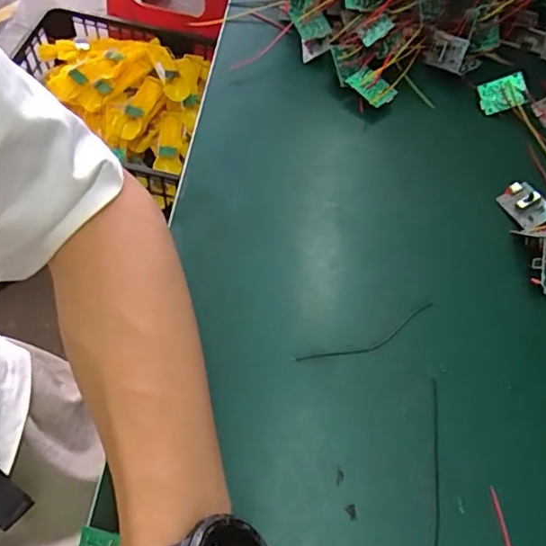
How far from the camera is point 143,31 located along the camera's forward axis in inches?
48.83

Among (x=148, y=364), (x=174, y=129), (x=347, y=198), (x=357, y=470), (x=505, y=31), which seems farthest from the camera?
(x=174, y=129)

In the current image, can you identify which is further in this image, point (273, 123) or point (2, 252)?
point (273, 123)

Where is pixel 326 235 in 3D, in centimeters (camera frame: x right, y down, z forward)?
(3.7, -2.6, 38.7)

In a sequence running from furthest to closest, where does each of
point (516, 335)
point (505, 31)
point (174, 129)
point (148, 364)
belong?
1. point (174, 129)
2. point (505, 31)
3. point (516, 335)
4. point (148, 364)

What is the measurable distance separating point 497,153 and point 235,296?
0.785 feet

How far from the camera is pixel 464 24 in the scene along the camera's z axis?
0.465m

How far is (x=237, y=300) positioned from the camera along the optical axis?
1.173ft

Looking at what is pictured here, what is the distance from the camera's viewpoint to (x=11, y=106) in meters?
0.261

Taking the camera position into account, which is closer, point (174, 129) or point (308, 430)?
point (308, 430)

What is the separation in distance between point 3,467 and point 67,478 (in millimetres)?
46

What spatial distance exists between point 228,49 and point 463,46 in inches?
7.87

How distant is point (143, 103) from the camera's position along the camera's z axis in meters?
1.150

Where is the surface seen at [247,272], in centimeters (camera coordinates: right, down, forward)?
(-1.7, -0.1, 36.9)

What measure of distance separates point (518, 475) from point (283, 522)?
13.8 cm

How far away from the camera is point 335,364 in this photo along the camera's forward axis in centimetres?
34.0

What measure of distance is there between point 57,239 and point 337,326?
0.175 metres

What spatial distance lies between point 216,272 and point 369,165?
0.147 m

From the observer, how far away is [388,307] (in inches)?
14.17

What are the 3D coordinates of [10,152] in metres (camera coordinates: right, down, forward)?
(-0.126, -0.058, 0.263)

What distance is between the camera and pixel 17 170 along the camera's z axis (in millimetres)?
268

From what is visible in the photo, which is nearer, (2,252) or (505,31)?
(2,252)

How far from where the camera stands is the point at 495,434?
330mm
